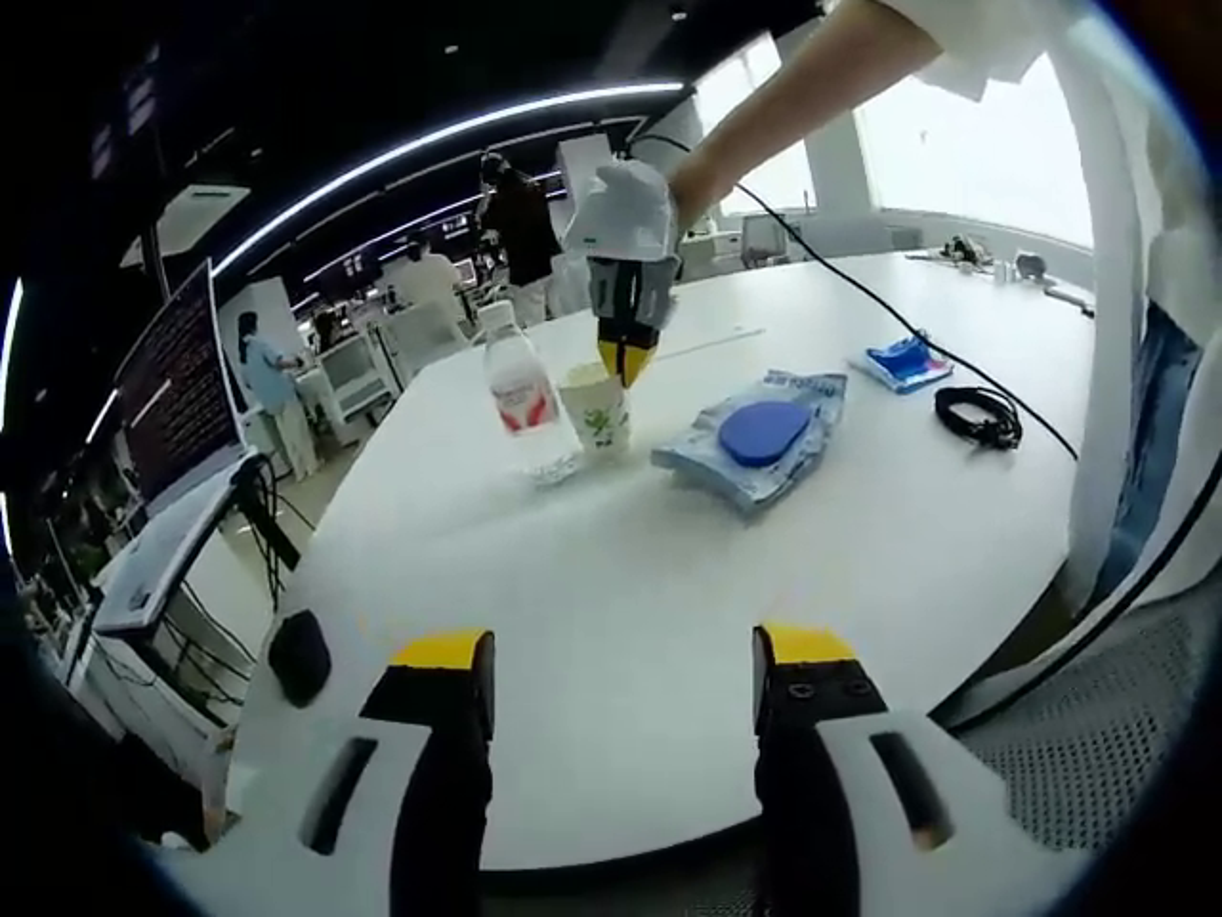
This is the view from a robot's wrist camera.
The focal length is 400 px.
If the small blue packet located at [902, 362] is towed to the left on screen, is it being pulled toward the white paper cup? yes
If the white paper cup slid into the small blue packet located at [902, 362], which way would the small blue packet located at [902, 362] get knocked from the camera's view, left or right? right
